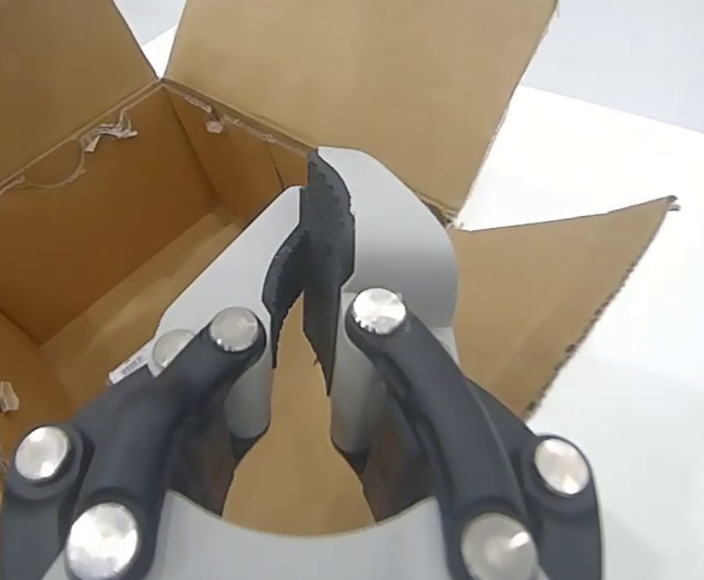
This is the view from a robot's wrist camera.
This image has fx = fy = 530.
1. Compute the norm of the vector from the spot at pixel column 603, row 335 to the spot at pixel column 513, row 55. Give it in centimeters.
about 22.8 centimeters
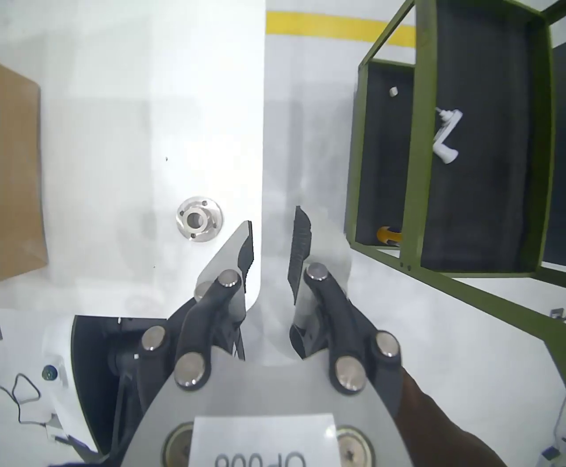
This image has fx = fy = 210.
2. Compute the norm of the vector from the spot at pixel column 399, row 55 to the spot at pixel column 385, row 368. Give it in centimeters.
about 120.5 centimeters
